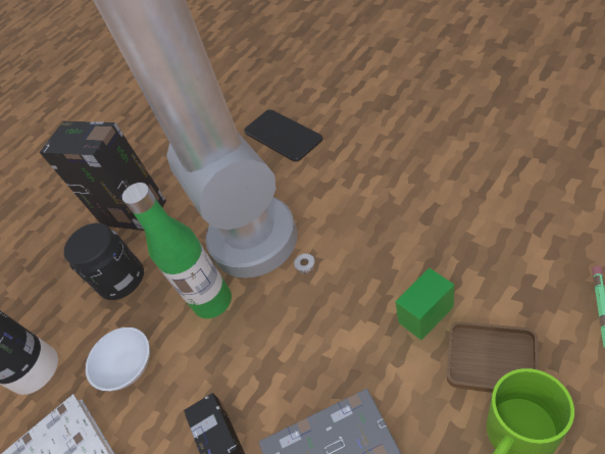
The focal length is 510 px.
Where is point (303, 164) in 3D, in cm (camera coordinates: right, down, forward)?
(0.1, -10.3, 86.1)

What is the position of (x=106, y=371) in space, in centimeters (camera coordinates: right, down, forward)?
(-26.7, 19.8, 68.5)

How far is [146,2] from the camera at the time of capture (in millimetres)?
458

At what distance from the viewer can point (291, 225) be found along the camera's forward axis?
0.74 m

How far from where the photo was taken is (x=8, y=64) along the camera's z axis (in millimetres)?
1328

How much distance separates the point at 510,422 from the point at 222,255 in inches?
16.69

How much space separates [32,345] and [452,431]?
54.7 centimetres

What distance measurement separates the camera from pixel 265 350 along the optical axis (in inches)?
26.00

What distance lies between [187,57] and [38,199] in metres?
0.60

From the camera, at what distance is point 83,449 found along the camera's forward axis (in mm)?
608

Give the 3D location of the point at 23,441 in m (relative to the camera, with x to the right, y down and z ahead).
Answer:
(-0.354, 0.272, 0.632)

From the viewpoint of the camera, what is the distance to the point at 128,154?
2.557ft

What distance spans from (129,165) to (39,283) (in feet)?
0.82

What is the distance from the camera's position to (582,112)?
2.611ft

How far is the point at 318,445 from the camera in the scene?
0.51 meters

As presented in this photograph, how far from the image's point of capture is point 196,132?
0.56 meters
